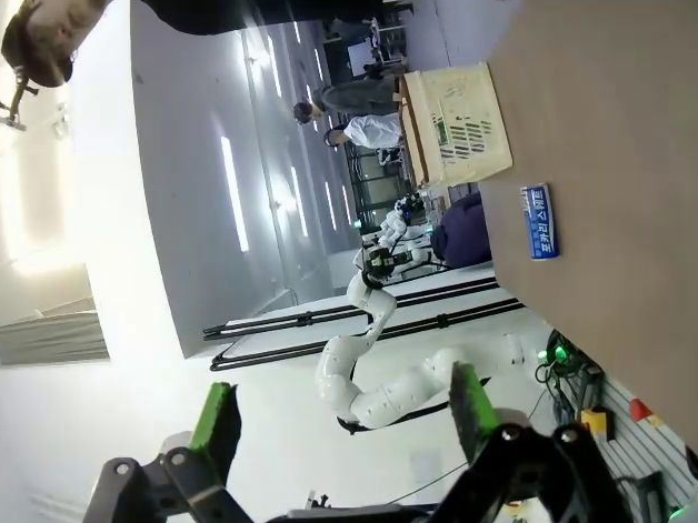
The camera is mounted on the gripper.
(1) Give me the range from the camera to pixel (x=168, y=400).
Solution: Pixel (x=168, y=400) sits about 233cm away.
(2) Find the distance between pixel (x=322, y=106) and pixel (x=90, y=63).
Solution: Best guess: 185cm.
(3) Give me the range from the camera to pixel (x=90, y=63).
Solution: Estimated at 221cm.
